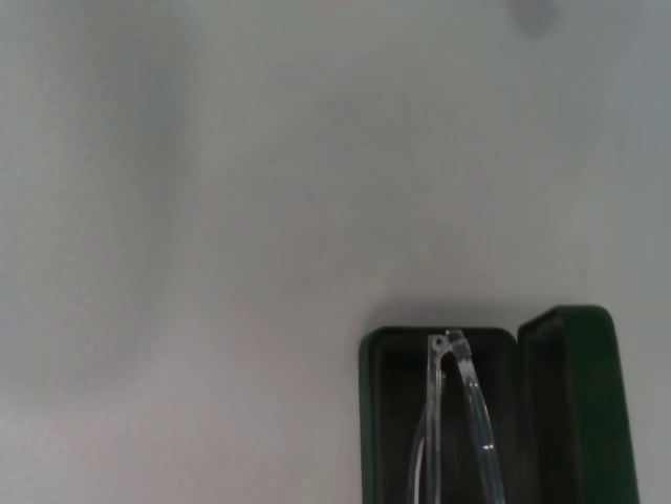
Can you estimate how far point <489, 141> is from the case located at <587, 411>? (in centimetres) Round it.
15 cm

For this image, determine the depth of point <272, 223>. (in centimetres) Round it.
27 cm

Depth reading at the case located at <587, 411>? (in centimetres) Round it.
19 cm

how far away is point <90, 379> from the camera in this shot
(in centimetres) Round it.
24 cm

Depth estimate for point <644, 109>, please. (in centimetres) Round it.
34 cm

